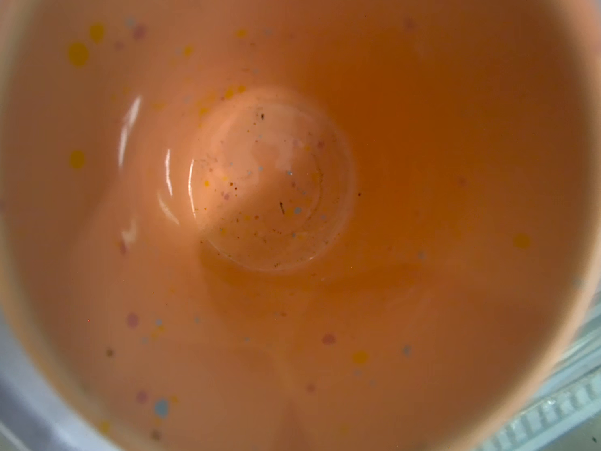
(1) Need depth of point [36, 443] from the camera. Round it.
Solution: Point [36, 443] is at a depth of 0.12 metres.
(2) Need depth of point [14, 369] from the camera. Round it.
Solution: Point [14, 369] is at a depth of 0.12 metres.
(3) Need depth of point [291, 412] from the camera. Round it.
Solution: Point [291, 412] is at a depth of 0.06 metres.
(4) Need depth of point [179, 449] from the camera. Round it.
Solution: Point [179, 449] is at a depth of 0.05 metres.
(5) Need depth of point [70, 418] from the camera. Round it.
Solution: Point [70, 418] is at a depth of 0.13 metres.
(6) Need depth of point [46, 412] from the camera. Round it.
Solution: Point [46, 412] is at a depth of 0.13 metres.
